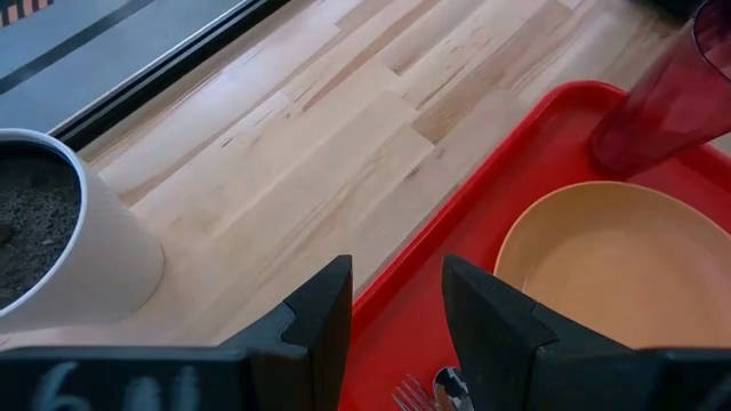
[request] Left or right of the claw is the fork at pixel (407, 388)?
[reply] Right, that's it.
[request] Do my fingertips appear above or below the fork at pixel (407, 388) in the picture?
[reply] The fingertips appear above the fork at pixel (407, 388) in the picture.
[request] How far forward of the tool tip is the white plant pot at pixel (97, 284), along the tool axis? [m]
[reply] 0.124 m from the fingertips.
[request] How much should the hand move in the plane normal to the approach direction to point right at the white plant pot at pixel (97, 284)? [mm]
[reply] The alignment correction needed for the white plant pot at pixel (97, 284) in the end effector's frame is 199 mm left and 81 mm down.
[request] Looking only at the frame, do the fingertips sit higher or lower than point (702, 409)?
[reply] The fingertips are higher in the frame.
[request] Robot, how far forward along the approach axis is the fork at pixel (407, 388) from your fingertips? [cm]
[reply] Around 14.9 cm to go.
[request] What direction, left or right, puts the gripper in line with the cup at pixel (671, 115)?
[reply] Should be right.
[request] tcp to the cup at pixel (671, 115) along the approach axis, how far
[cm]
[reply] Around 21.2 cm forward.
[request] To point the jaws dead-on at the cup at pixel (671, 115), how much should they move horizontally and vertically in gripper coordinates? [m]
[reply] Aligning the claw with the cup at pixel (671, 115) in the gripper's own frame takes 0.237 m right and 0.024 m up.
